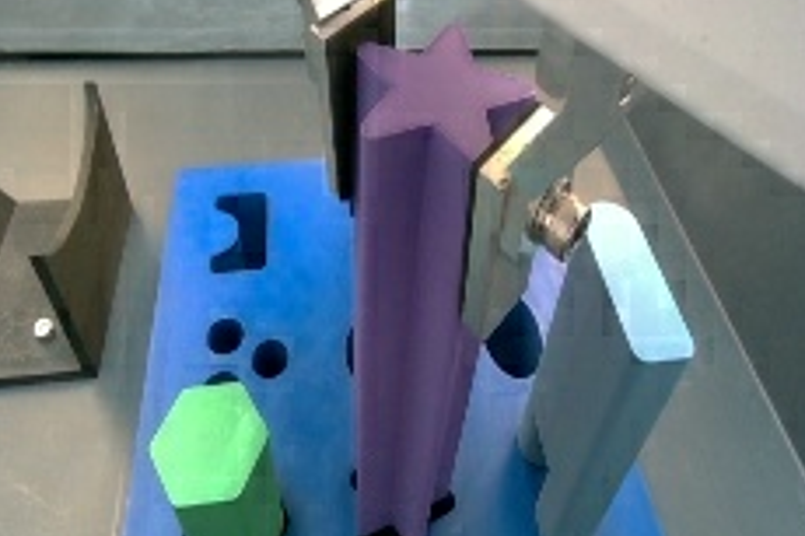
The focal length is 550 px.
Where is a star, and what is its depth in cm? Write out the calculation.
Location: (442, 89)
Edges: (365, 91), (530, 91)
Span in the image = 530 - 365 = 165 px
True span ~ 3.9 cm
Depth = focal length * true span / span in the image = 550 * 3.9 / 165 = 13.0 cm
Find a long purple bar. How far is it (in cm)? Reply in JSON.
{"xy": [425, 120], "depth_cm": 12.2}
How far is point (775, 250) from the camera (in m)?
0.346
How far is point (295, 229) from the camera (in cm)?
32.0
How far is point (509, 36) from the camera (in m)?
0.524
